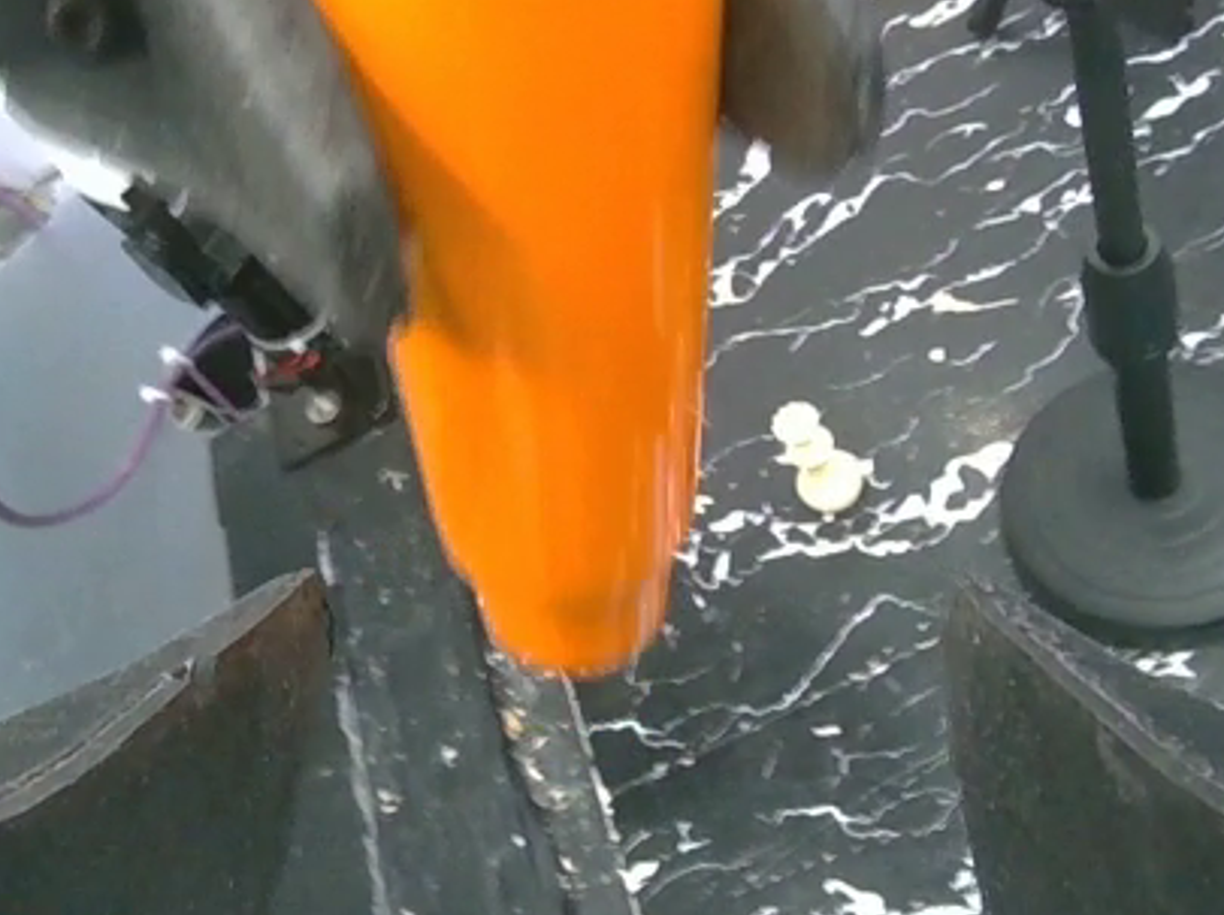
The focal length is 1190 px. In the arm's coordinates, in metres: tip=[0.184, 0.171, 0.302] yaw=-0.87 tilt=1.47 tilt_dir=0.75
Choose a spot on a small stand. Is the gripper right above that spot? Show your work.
Small stand: pixel (1168, 502)
Spot straight below the gripper: (630, 604)
Gap right in the image ≈ 0.090 m
Gap up in the image ≈ 0.150 m
Image right, in the arm's axes = (cos(yaw), sin(yaw)) = (cos(-0.87), sin(-0.87)) = (0.645, -0.764)
Image up, in the arm's axes = (-sin(yaw), cos(yaw)) = (0.764, 0.645)
Move = gap right * image right + gap up * image up = 0.090 * (0.645, -0.764) + 0.150 * (0.764, 0.645) = (0.173, 0.028) m
New position = tip + move = (0.184, 0.171) + (0.173, 0.028) = (0.357, 0.199) m
Length of the move = sqrt(0.173^2 + 0.028^2) = 0.175 m
Lined up (within 0.02 m)? 0.175 >= 0.02, so no
